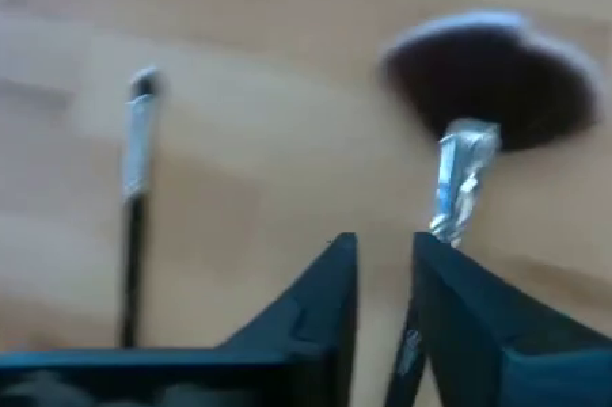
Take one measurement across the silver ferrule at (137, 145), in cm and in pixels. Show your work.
Real size ≈ 4.4 cm
Edges: (135, 195), (141, 95)
Size in pixels = √((141 − 135)² + (195 − 95)²) = 100 px
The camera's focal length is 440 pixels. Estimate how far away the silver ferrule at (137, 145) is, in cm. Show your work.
Distance from the camera = focal length × real size ÷ size in pixels = 440 × 4.4 ÷ 100 = 19.4 cm
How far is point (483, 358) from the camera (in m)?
0.066
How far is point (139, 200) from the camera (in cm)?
18.9
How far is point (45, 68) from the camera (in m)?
0.202
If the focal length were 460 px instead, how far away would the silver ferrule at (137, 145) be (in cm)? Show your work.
Distance from the camera = focal length × real size ÷ size in pixels = 460 × 4.4 ÷ 100 = 20.2 cm
